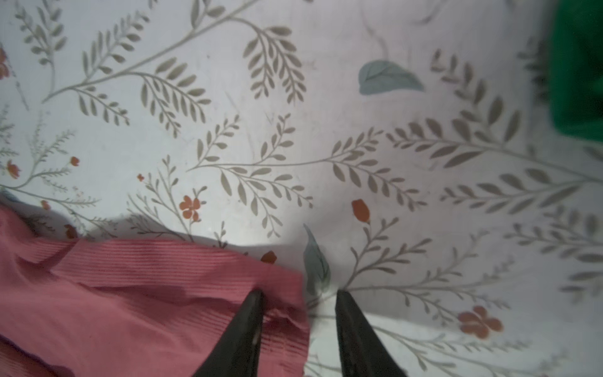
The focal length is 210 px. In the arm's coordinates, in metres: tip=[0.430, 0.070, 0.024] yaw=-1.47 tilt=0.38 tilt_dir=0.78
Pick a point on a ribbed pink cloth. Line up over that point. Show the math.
Ribbed pink cloth: pixel (67, 308)
Spot straight below the gripper: (298, 299)
Gap right in the image ≈ -0.160 m
Gap up in the image ≈ -0.035 m
Image right, in the arm's axes = (cos(yaw), sin(yaw)) = (cos(-1.47), sin(-1.47)) = (0.101, -0.995)
Image up, in the arm's axes = (-sin(yaw), cos(yaw)) = (0.995, 0.101)
Move = gap right * image right + gap up * image up = -0.160 * (0.101, -0.995) + (-0.035) * (0.995, 0.101) = (-0.051, 0.156) m
Target = tip + move = (0.430, 0.070) + (-0.051, 0.156) = (0.379, 0.226) m
Length of the move = sqrt((-0.051)^2 + 0.156^2) = 0.164 m
Lined up before the move (within 0.02 m)? 0.164 >= 0.02, so no
